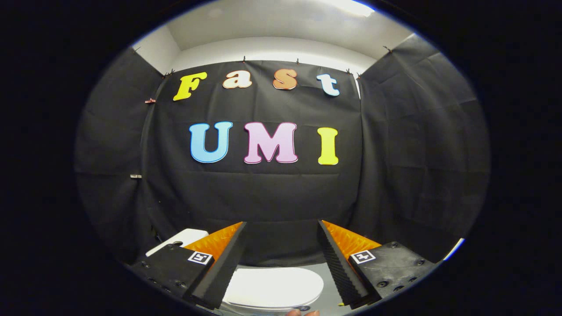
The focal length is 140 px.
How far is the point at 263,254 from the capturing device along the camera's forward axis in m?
0.89

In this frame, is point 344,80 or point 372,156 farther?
point 344,80

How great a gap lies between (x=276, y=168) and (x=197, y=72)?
1330 mm

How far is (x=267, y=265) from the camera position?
2.963 feet

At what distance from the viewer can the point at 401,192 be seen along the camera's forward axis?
66.5 cm

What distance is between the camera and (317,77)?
42.02 inches

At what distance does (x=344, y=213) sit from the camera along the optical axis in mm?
1012

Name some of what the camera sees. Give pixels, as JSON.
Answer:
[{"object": "closed toilet lid", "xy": [271, 287]}]

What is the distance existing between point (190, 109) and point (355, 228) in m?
1.74

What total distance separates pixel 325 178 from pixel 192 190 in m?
0.95

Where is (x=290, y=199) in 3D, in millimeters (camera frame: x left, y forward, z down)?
(-37, 931, 272)

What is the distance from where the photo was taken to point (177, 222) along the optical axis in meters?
0.85

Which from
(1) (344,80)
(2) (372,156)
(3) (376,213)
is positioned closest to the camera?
(3) (376,213)

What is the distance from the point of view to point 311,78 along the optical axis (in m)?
1.06

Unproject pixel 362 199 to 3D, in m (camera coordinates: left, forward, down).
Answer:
(-0.613, 0.983, 0.317)

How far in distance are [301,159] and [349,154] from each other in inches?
15.57

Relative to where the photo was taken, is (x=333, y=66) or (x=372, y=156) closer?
(x=372, y=156)

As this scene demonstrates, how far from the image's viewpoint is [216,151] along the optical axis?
88.9cm
